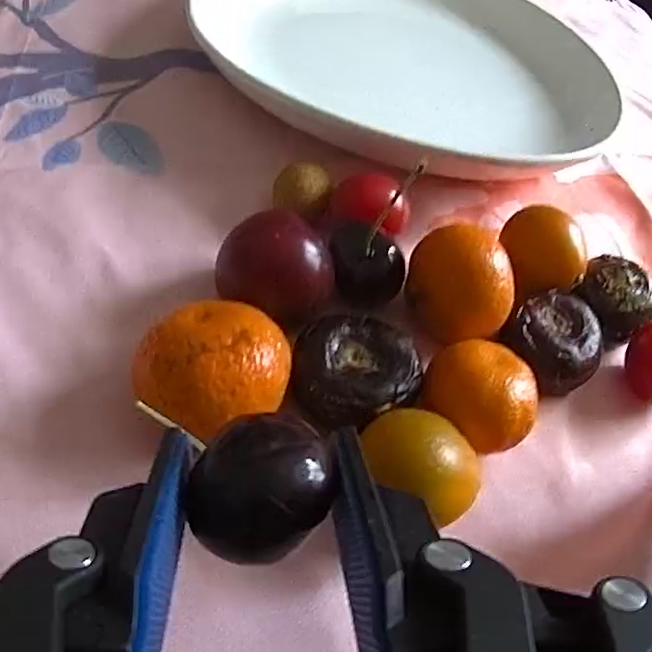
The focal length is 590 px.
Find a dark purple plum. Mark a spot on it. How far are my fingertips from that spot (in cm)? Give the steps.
Where the fingertips would meet: at (255, 446), depth ≈ 13.1 cm
Dark purple plum: at (262, 483), depth ≈ 10.4 cm
Forward = object depth - fingertip depth = 10.4 - 13.1 = -2.7 cm
Right of the fingertips ≈ 0.1 cm
Down from the fingertips ≈ 0.0 cm
Distance = sqrt(forward^2 + right^2 + down^2) = sqrt((-2.7)^2 + 0.1^2 + 0.0^2) = 2.7 cm
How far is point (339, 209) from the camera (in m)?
0.219
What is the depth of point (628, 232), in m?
0.256
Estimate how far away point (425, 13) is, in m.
0.370
